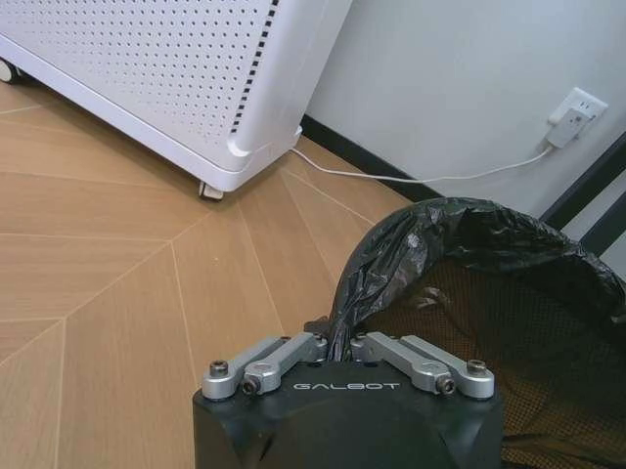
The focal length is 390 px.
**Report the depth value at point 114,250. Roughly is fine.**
approx. 56 cm

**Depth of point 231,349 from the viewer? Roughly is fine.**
approx. 52 cm

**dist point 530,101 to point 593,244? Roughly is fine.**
approx. 39 cm

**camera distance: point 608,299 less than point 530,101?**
yes

